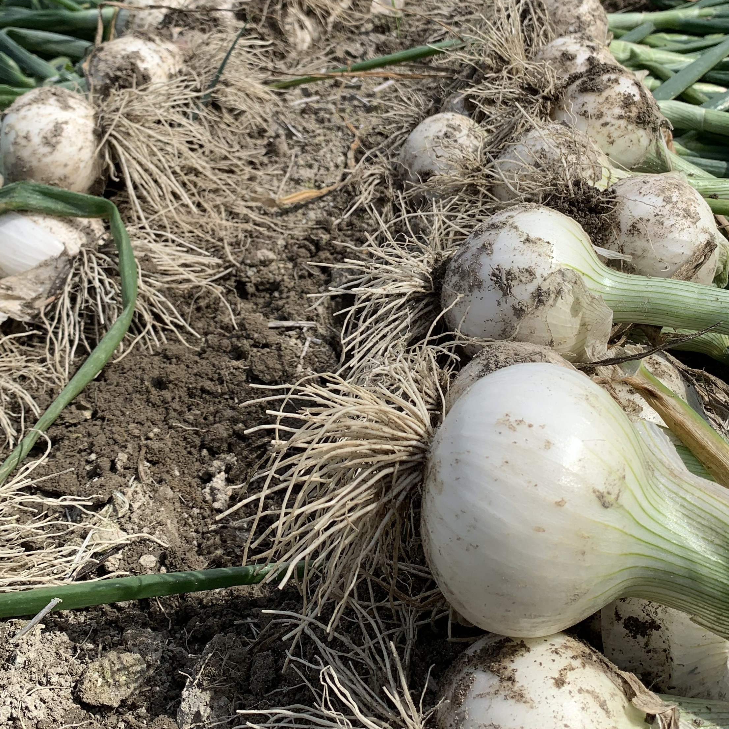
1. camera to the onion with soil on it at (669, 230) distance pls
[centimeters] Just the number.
59.3
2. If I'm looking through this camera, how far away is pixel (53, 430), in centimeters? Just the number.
62.4
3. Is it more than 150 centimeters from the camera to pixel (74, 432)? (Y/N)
N
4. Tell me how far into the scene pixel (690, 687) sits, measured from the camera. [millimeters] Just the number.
540
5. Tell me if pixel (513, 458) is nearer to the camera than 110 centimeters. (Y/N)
Y
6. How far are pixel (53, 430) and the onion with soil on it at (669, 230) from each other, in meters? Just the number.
0.387
